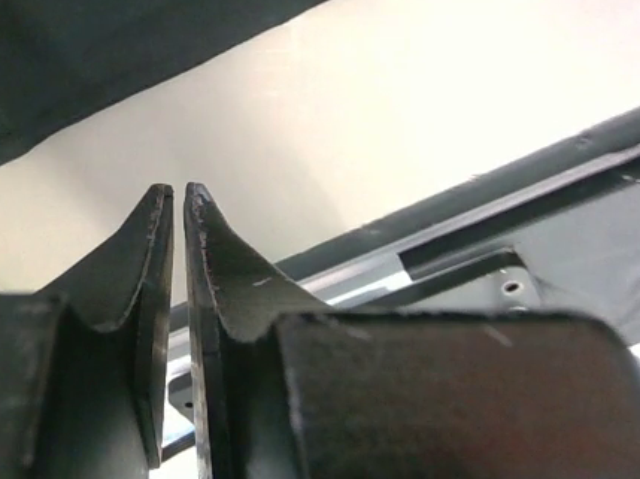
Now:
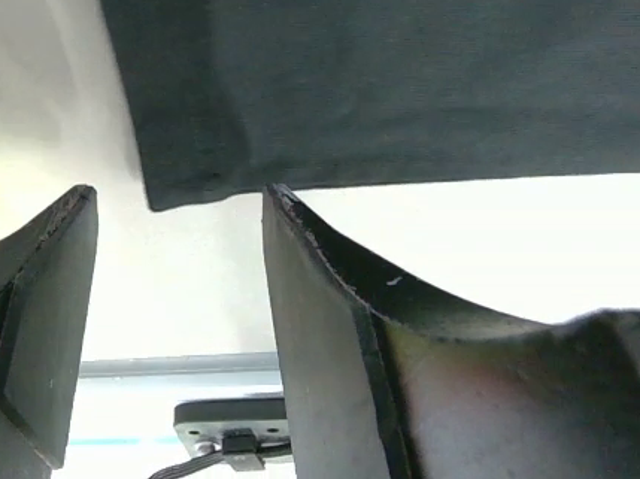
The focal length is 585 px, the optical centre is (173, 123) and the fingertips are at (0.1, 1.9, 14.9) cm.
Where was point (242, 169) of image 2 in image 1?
[23, 122]
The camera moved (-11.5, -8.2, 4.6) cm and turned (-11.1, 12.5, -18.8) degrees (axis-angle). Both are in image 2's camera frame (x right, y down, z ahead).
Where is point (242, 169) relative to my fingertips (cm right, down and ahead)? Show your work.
In image 1: (23, 122)
Lens distortion: small
With the camera's turn undone = (23, 122) rotated by (11.1, -12.5, 18.8) degrees = (-99, -73)
Parallax in x = -99 − 242 = -341 px
Pixels from centre = -99 − 173 = -272 px
Depth = (focal length × move right − pixels from centre × move ahead) / parallax = (585 × (-11.5) − (-272) × 4.6) / (-341) = (-6727.5 − (-1251.2)) / (-341) = -5476.3 / (-341) = 16.1 cm
Right of the camera = (x − centre x) × depth / focal length = (242 − 173) × 16.1 / 585 = 1.9 cm
Down from the camera = (y − centre y) × depth / focal length = (169 − 123) × 16.1 / 585 = 1.3 cm
From the fingertips = (right, down, depth) − fingertips = (1.9, 1.3, 16.1) − (0.1, 1.9, 14.9) = (1.8, -0.6, 1.2) cm
Is that point where the fingertips would close? maybe
